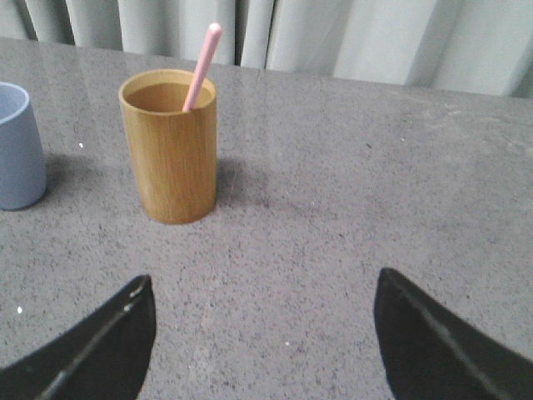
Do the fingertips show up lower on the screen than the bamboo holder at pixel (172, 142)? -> Yes.
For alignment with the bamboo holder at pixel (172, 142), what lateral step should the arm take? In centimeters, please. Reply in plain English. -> Compared with the fingertips, the bamboo holder at pixel (172, 142) sits off to the side by 8.1 cm left.
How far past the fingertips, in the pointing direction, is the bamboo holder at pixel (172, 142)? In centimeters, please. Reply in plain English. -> The forward offset of the bamboo holder at pixel (172, 142) from the gripper's fingertips along the gripper's pointing direction is 23.6 cm.
